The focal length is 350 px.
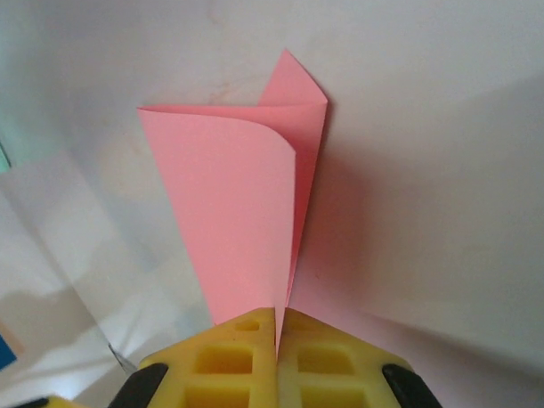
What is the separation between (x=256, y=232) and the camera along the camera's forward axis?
0.369 ft

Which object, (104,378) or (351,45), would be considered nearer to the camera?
(351,45)

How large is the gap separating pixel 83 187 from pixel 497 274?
0.251 metres

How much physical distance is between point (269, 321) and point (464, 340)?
4.3 cm

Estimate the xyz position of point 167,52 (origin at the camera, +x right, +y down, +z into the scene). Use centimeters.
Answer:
(-3.0, -4.4, 10.1)

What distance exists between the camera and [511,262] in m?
0.061

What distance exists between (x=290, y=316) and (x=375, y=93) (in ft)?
0.177

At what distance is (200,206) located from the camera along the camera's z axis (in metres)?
0.131

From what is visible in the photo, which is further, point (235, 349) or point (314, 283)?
point (314, 283)

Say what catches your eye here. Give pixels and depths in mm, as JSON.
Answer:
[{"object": "pink paper", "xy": [233, 200], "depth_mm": 113}]

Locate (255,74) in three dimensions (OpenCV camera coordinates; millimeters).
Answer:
(-4, -30, 81)

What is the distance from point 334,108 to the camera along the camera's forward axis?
0.232 feet

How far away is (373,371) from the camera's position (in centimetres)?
6.2

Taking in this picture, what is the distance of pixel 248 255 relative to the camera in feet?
0.402

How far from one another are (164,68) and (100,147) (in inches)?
3.71

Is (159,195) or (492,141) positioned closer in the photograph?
(492,141)

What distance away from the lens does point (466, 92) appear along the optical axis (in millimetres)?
53

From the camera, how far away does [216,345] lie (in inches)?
2.83
